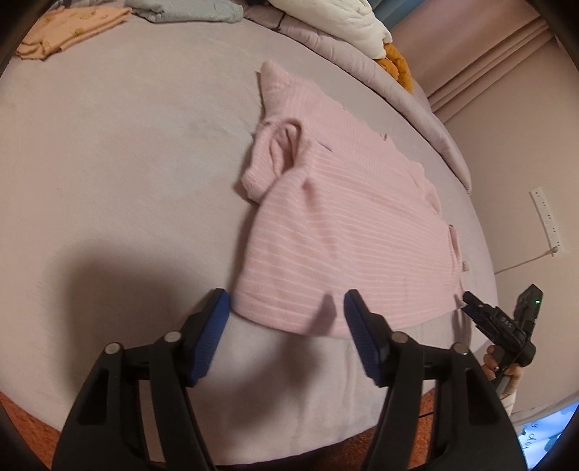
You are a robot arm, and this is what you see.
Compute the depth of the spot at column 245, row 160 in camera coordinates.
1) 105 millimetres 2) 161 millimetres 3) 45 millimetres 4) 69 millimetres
2
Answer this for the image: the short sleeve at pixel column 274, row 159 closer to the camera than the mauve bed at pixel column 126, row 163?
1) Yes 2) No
2
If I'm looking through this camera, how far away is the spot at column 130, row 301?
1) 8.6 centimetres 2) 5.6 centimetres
1
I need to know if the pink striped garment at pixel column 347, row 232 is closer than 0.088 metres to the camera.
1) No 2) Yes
1
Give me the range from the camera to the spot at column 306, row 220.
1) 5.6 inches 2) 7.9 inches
1
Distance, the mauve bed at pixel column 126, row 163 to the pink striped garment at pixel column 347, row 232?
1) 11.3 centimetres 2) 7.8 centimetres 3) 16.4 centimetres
3
